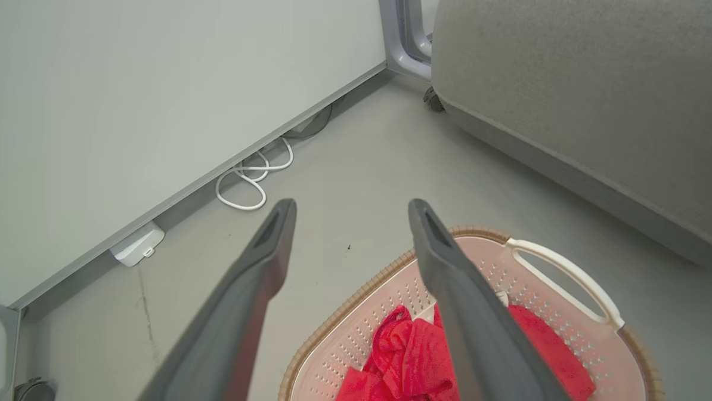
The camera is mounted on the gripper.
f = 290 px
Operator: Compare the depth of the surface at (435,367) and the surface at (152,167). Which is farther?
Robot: The surface at (152,167)
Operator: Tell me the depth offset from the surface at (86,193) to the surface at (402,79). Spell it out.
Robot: Thirty-one centimetres
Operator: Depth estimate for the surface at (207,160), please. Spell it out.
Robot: Fifty-eight centimetres
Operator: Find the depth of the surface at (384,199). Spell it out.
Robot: Fifty-seven centimetres
